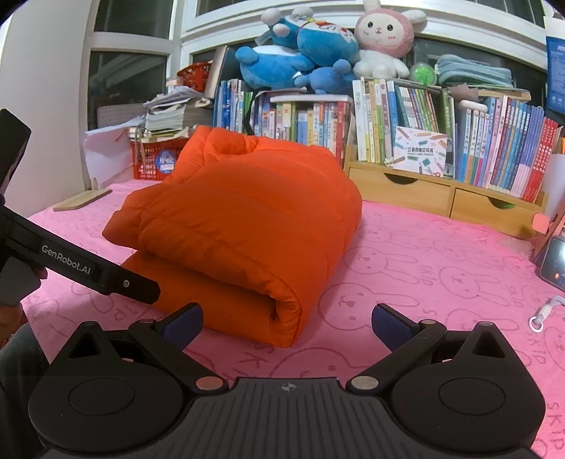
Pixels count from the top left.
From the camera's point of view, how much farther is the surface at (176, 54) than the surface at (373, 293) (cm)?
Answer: 52.7 centimeters
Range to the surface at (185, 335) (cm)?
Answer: 10.4 centimeters
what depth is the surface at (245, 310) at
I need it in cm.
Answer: 18.3 centimeters
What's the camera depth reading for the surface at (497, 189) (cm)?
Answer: 44.7 centimeters
